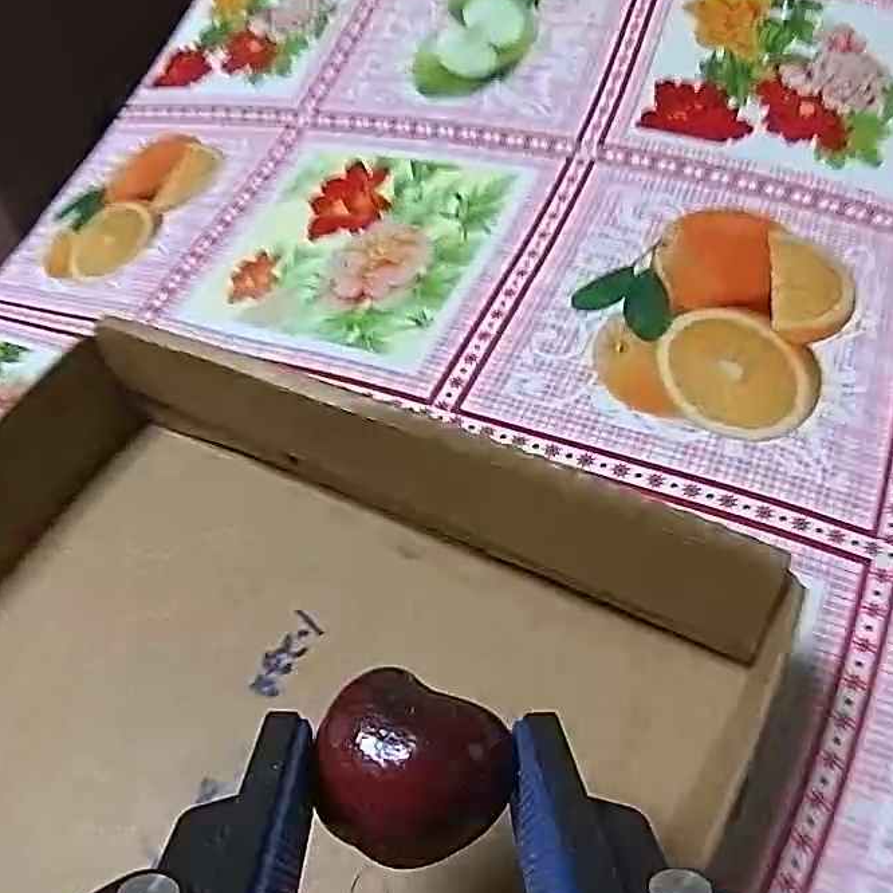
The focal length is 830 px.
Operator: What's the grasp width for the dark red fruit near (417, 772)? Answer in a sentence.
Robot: It measures about 2.9 cm.
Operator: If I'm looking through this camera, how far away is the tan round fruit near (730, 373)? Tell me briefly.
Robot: Approximately 20.9 cm.
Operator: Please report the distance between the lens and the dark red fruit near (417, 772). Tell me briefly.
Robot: Looks like 11.0 cm.
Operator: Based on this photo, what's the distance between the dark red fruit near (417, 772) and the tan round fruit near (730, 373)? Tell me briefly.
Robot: Straight line: 15.2 cm.
